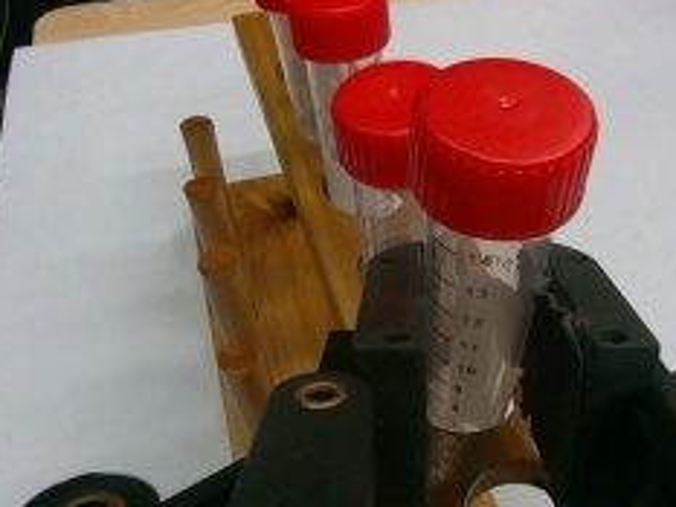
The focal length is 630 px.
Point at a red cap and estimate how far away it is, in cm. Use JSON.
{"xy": [506, 117], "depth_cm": 7.0}
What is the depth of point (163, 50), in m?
0.367
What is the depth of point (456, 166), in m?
0.068
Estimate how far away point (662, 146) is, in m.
0.320
